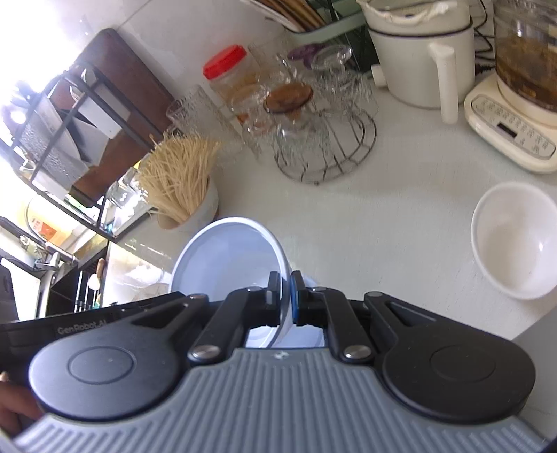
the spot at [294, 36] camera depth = 14.5 in.
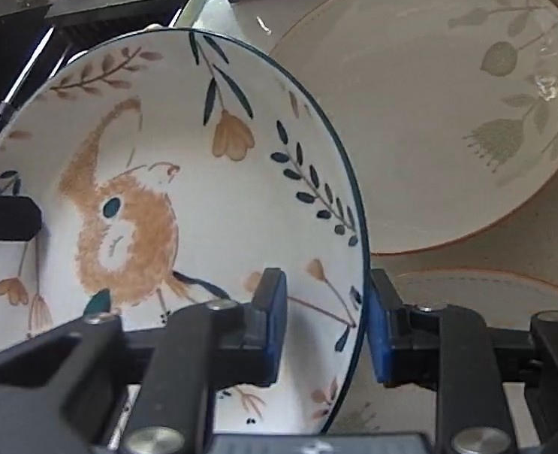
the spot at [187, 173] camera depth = 7.2 in.
